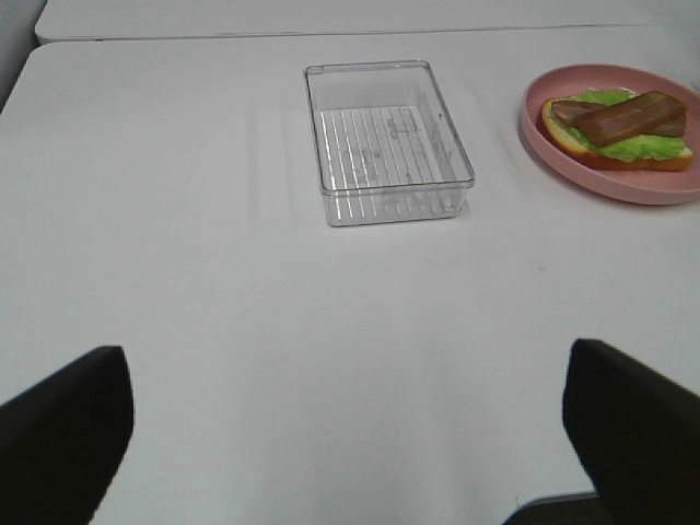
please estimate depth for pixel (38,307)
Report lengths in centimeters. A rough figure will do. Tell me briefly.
Along the camera's viewing axis, pixel (38,307) is 42 cm out.

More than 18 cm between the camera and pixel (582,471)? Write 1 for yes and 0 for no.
1

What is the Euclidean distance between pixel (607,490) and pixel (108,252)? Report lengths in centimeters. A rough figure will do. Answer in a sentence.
The segment joining pixel (607,490) and pixel (108,252) has a length of 43 cm.

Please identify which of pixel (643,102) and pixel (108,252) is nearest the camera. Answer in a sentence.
Between pixel (643,102) and pixel (108,252), the one closer to the camera is pixel (108,252).

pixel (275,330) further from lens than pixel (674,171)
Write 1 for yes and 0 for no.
0

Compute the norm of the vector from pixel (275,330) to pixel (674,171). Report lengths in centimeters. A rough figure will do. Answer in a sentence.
Pixel (674,171) lies at a distance from pixel (275,330) of about 42 cm.

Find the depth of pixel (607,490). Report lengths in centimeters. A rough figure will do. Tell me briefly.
Looking through the camera, pixel (607,490) is about 11 cm away.

